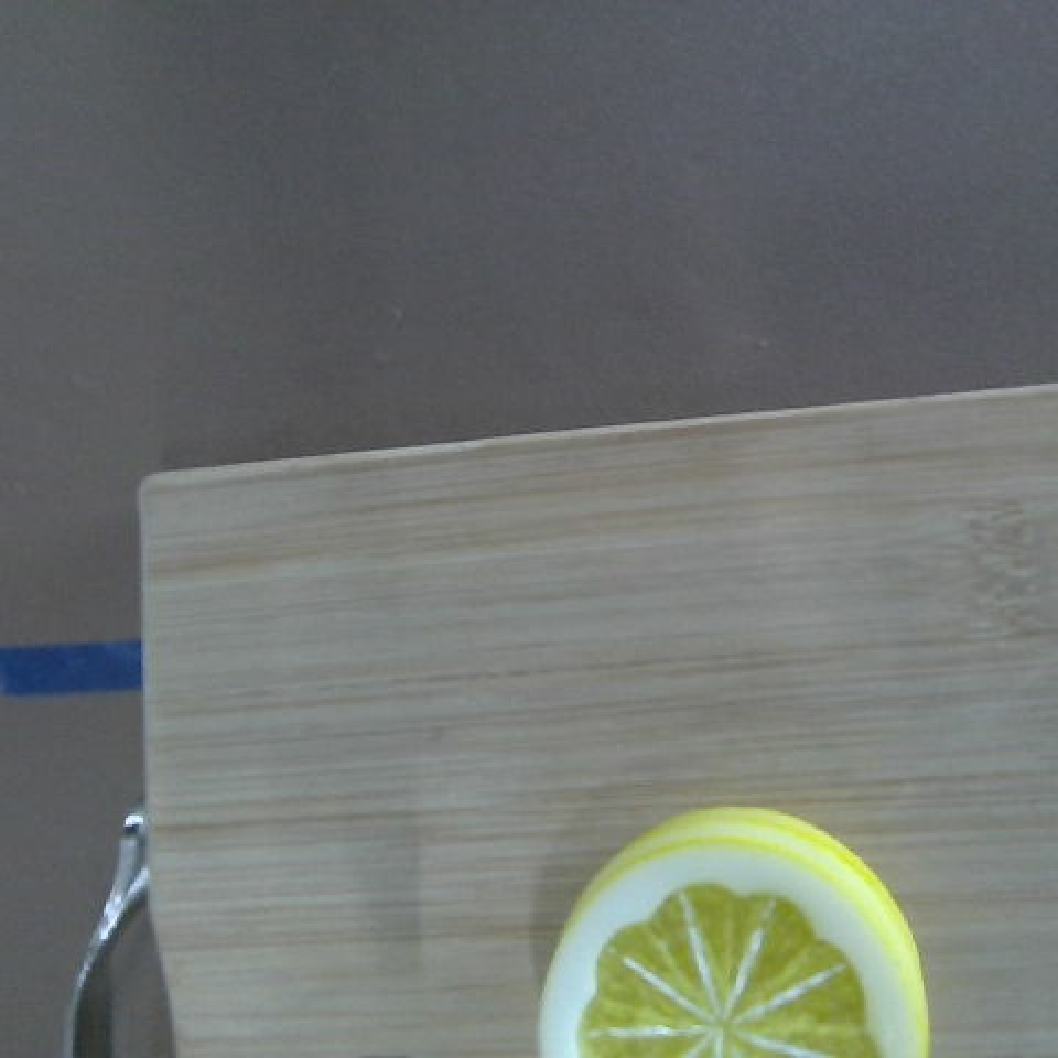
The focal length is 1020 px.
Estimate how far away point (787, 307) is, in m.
0.200
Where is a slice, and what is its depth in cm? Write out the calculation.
Pixel: (735, 937)
Edges: (565, 933), (909, 933)
Apparent span = 909 - 565 = 344 px
Physical span ≈ 5.5 cm
Depth = focal length × physical span / apparent span = 1020 × 5.5 / 344 = 16.3 cm
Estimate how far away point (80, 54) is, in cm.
22.2
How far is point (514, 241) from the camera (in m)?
0.208
